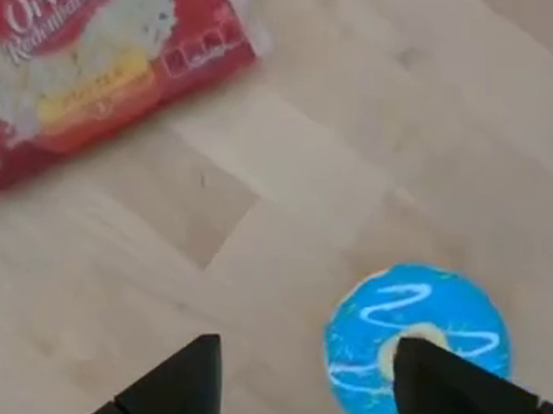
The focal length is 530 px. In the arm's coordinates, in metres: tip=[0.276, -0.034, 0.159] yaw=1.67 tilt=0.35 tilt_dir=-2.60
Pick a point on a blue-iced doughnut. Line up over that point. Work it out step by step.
Blue-iced doughnut: at (381, 321)
Going straight down, the gripper lands at: (326, 287)
Error right in the image ≈ 0.026 m
Error up in the image ≈ -0.014 m
Image right, in the arm's axes = (cos(yaw), sin(yaw)) = (cos(1.67), sin(1.67)) = (-0.099, 0.995)
Image up, in the arm's axes = (-sin(yaw), cos(yaw)) = (-0.995, -0.099)
Move = error right · image right + error up · image up = 0.026 · (-0.099, 0.995) + (-0.014) · (-0.995, -0.099) = (0.011, 0.027) m
Target = tip + move = (0.276, -0.034) + (0.011, 0.027) = (0.287, -0.007) m
Length of the move = √(0.011² + 0.027²) = 0.029 m
Lined up to begin with (within 0.02 m)? 0.029 ≥ 0.02, so no
